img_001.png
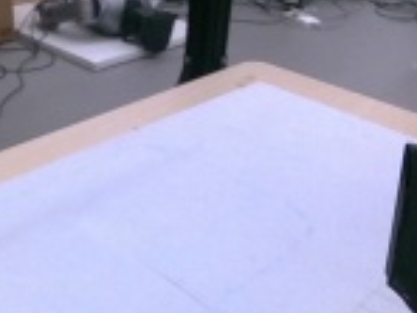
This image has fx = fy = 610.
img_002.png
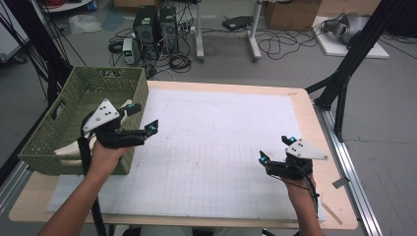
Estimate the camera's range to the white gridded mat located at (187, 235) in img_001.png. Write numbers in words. four hundred forty-six millimetres
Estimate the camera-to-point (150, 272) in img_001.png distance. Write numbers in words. four hundred six millimetres
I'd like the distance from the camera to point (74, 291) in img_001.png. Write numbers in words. three hundred seventy-nine millimetres
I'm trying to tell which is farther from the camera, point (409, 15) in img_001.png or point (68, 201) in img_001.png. point (409, 15) in img_001.png
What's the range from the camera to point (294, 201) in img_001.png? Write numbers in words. five hundred millimetres
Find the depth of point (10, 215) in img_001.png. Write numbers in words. four hundred forty-one millimetres
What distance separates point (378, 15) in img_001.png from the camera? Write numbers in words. three thousand three hundred seventy millimetres
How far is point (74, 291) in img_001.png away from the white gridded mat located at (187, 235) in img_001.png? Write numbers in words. one hundred millimetres
